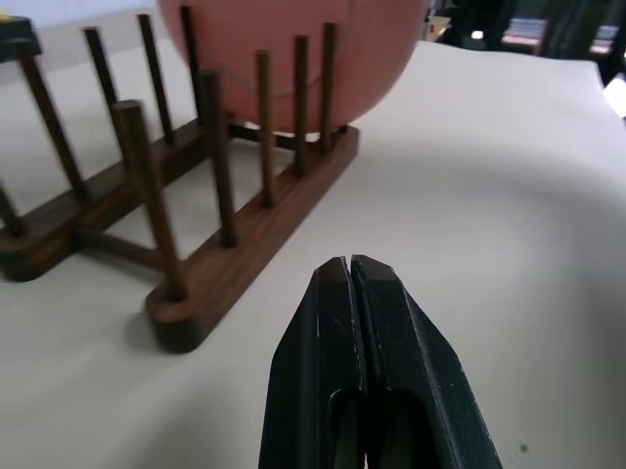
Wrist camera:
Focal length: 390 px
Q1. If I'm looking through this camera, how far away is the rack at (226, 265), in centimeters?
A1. 17.8 centimeters

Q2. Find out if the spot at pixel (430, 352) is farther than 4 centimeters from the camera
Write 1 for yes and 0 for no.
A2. 1

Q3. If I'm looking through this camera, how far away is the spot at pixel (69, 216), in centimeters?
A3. 20.3 centimeters

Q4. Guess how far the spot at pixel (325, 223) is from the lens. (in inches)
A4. 9.3 inches

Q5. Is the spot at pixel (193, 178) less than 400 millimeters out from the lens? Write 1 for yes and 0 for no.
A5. 1

